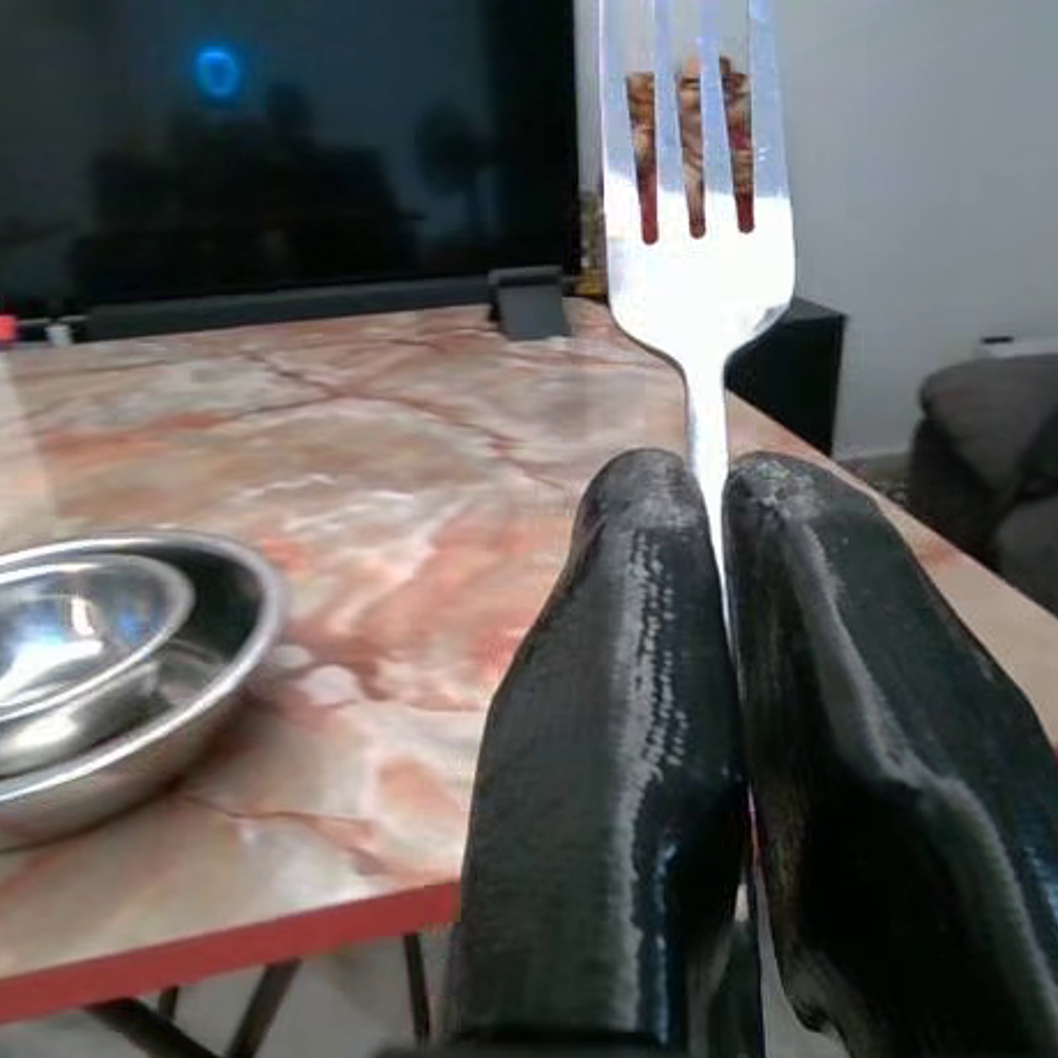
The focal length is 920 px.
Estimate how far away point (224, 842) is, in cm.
29.6
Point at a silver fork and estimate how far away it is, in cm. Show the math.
Pixel: (692, 298)
Edges: (609, 295), (790, 285)
Size in pixels = sqrt((790 - 609)^2 + (295 - 285)^2) = 181 px
Physical size: about 2.3 cm
Depth = focal length * physical size / size in pixels = 920 * 2.3 / 181 = 11.7 cm
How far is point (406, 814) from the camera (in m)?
0.303
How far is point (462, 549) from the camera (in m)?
0.478
